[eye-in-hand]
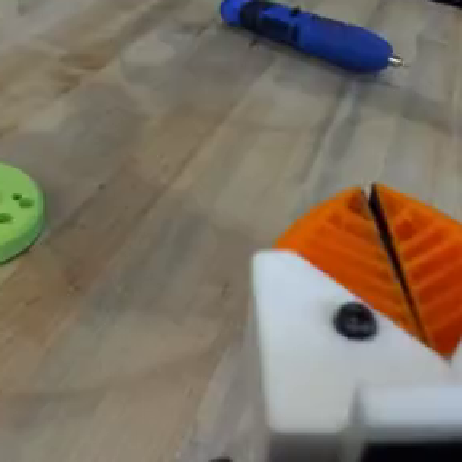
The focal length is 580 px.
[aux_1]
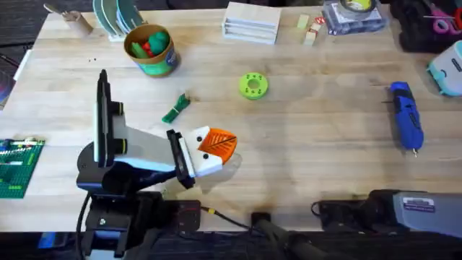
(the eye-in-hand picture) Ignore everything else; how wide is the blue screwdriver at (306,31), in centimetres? 4.2 cm
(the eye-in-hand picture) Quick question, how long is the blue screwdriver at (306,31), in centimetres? 21.0 cm
